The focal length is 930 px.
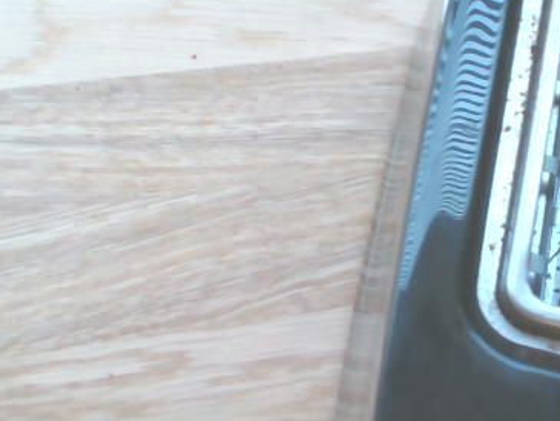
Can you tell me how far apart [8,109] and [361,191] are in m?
0.13

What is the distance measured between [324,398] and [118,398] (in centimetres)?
6.5

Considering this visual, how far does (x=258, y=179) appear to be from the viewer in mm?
326

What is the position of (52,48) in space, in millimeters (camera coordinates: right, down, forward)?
(-81, -58, 339)

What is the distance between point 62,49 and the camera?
0.34 meters

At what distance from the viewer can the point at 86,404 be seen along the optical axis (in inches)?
11.95

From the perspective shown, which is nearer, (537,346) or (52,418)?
(537,346)

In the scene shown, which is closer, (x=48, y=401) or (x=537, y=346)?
(x=537, y=346)

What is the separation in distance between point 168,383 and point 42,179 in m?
0.08

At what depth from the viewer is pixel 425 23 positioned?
345mm

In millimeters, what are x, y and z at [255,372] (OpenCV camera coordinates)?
(-8, 52, 307)

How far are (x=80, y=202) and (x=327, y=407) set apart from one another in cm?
10.8

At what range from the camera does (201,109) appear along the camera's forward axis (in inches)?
13.14

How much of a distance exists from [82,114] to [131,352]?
0.282ft

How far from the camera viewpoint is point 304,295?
31.4 centimetres

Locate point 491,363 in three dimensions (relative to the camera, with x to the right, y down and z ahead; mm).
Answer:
(38, 28, 169)

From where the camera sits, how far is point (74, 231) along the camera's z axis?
32.0cm

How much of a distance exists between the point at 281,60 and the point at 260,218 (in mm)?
61

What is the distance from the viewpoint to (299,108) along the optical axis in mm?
334

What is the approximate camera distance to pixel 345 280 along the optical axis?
1.038ft
